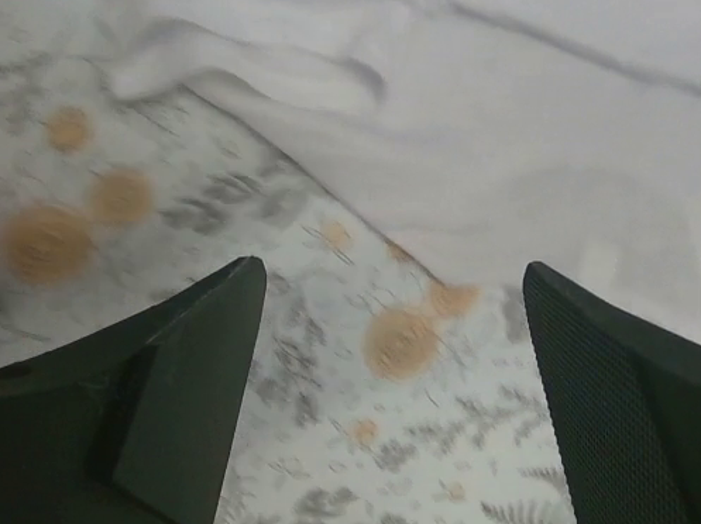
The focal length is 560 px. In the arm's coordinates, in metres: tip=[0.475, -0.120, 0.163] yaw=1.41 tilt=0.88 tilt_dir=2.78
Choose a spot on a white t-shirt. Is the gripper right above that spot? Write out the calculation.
White t-shirt: pixel (590, 114)
Spot straight below the gripper: (328, 232)
Gap right in the picture ≈ 0.147 m
Gap up in the picture ≈ 0.065 m
Picture right, in the arm's axes = (cos(yaw), sin(yaw)) = (cos(1.41), sin(1.41)) = (0.160, 0.987)
Picture up, in the arm's axes = (-sin(yaw), cos(yaw)) = (-0.987, 0.160)
Move = gap right * picture right + gap up * picture up = 0.147 * (0.160, 0.987) + 0.065 * (-0.987, 0.160) = (-0.041, 0.155) m
Goal = tip + move = (0.475, -0.120) + (-0.041, 0.155) = (0.434, 0.035) m
Distance to move = sqrt((-0.041)^2 + 0.155^2) = 0.160 m
Lined up (within 0.02 m)? 0.160 >= 0.02, so no
